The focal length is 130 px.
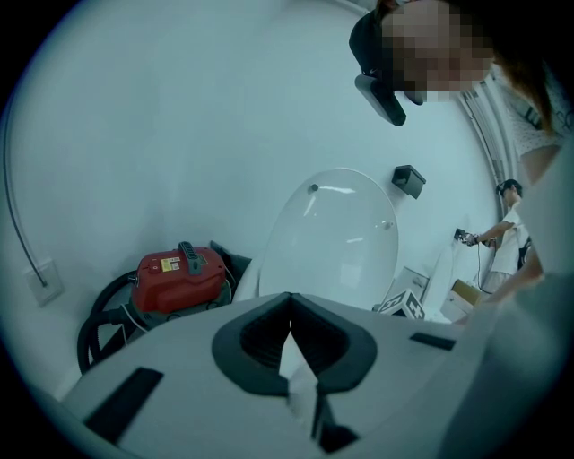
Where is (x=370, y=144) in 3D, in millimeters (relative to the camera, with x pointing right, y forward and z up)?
(420, 572, 431)

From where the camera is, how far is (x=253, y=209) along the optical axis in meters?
0.604

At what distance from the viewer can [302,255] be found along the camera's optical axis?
0.289 metres

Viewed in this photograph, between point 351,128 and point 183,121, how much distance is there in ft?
2.697

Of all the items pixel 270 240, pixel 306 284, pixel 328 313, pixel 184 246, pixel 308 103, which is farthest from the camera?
pixel 308 103

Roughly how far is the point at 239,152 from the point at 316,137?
13.86 inches

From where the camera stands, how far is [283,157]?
0.561 meters

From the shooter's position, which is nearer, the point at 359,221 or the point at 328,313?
the point at 328,313

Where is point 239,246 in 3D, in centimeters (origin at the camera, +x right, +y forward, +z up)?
(-24.3, 64.1, -9.3)

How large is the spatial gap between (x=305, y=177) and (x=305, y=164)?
0.202ft

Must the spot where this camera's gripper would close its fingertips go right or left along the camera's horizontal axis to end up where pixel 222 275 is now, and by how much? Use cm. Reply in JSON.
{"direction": "left", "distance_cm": 21.9}

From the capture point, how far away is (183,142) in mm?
481

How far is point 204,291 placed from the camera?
1.049 ft

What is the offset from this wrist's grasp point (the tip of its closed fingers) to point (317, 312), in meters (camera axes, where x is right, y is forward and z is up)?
(0.009, -0.039, 0.004)

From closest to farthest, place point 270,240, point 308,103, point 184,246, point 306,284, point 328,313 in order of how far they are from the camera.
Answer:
point 328,313, point 270,240, point 306,284, point 184,246, point 308,103

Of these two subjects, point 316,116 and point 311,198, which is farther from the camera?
point 316,116

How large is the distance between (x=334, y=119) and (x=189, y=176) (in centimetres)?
74.5

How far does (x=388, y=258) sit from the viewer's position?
33.5 centimetres

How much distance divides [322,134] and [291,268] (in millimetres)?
602

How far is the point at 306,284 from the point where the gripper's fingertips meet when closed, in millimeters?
205

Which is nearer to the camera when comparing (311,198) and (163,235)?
(311,198)

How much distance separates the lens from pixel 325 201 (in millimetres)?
297

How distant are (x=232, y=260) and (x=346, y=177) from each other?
51.3cm

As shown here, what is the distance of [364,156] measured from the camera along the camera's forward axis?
58.6 centimetres

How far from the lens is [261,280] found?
262 mm

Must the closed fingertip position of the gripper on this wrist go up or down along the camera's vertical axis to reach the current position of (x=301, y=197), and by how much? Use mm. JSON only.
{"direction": "up", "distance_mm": 118}

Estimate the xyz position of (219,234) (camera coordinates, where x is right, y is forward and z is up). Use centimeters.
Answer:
(-34.2, 61.9, -3.1)
